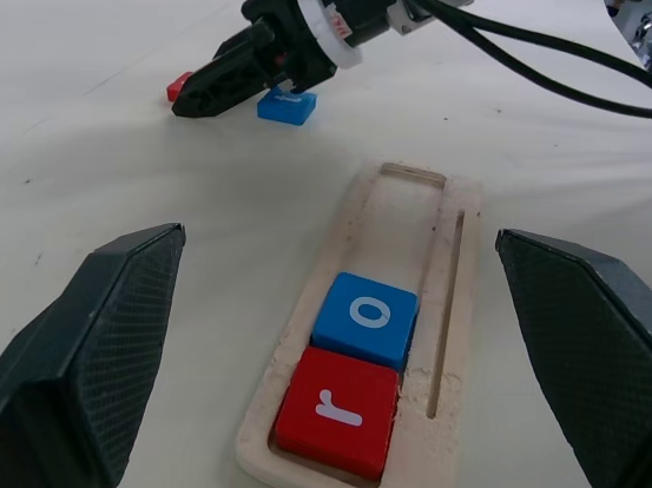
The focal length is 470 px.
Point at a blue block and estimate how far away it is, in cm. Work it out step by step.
Position in the image: (288, 105)
Opposite edges: (260, 100), (313, 111)
Apparent span = sqrt((313 - 260)**2 + (111 - 100)**2) = 54 px
True span ~ 3.2 cm
Distance from the camera = focal length * true span / apparent span = 470 * 3.2 / 54 = 27.9 cm
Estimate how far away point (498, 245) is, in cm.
10.4
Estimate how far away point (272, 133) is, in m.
0.265
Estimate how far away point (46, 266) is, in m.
0.178
